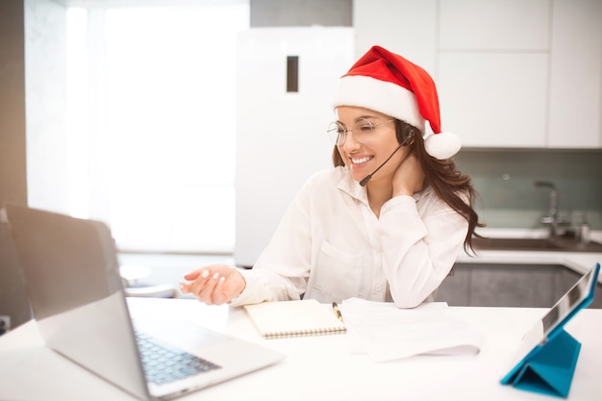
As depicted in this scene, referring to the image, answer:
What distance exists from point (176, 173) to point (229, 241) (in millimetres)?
723

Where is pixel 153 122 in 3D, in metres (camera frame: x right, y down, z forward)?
(-1.23, -0.65, 3.98)

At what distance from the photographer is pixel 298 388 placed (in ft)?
2.35

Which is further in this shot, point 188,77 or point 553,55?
point 188,77

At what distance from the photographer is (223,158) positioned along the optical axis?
13.0ft

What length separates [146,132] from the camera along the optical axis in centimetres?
398

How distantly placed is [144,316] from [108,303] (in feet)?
1.43

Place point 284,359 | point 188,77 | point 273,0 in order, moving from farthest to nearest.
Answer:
point 188,77 > point 273,0 > point 284,359

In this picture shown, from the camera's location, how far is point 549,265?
2.48 metres

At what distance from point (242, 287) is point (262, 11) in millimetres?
2699

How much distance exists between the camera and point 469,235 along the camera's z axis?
136 centimetres

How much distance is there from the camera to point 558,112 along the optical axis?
106 inches

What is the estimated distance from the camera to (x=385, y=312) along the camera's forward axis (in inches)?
42.3

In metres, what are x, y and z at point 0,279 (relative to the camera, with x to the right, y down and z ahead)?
(-1.99, 0.52, 3.17)

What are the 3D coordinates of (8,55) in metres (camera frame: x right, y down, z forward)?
(-1.86, -0.92, 3.04)

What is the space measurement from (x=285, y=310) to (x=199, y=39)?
3302mm

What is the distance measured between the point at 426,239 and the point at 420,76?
0.46m

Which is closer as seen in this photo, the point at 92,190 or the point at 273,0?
the point at 273,0

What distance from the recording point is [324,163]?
265cm

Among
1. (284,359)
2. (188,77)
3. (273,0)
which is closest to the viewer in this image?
(284,359)

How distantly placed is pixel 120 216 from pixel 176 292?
4.80ft

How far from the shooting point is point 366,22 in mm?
2695

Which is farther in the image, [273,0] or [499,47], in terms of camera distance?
[273,0]
